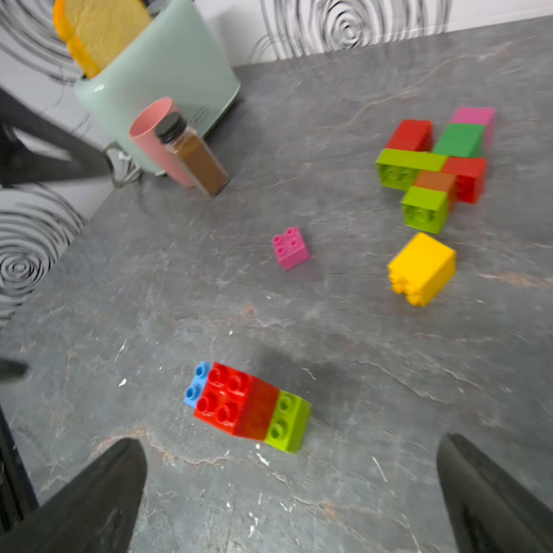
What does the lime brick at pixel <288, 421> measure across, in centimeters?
~2.5 cm.
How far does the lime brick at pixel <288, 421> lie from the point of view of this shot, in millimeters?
~199 mm.
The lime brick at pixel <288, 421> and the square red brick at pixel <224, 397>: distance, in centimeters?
~4.6 cm.
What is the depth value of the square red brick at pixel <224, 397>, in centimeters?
~18.2 cm.
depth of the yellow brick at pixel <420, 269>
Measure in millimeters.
~238 mm.
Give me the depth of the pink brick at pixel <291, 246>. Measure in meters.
~0.321 m.
